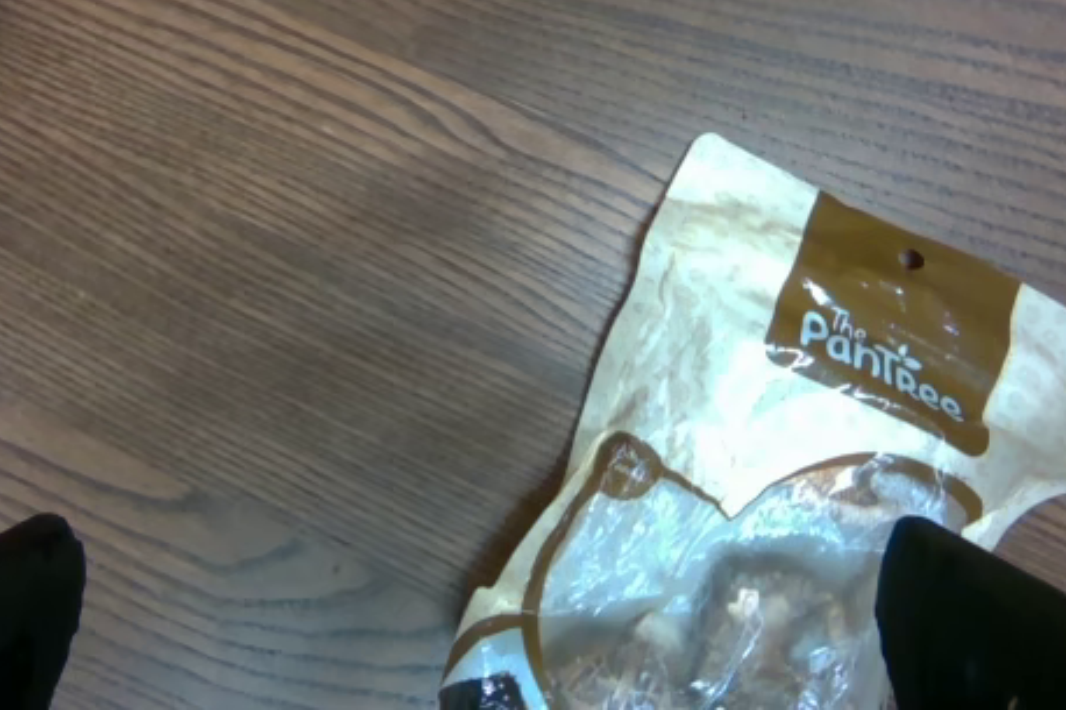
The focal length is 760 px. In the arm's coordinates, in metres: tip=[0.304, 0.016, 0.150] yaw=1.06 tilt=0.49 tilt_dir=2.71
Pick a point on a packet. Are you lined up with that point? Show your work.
Packet: at (848, 385)
Where the gripper would land: (486, 411)
Gap right in the image ≈ 0.106 m
Gap up in the image ≈ 0.012 m
Image right, in the arm's axes = (cos(yaw), sin(yaw)) = (cos(1.06), sin(1.06)) = (0.489, 0.872)
Image up, in the arm's axes = (-sin(yaw), cos(yaw)) = (-0.872, 0.489)
Move = gap right × image right + gap up × image up = 0.106 × (0.489, 0.872) + 0.012 × (-0.872, 0.489) = (0.041, 0.098) m
Goal = tip + move = (0.304, 0.016) + (0.041, 0.098) = (0.345, 0.114) m
Distance to move = √(0.041² + 0.098²) = 0.106 m
Lined up (within 0.02 m)? 0.106 ≥ 0.02, so no
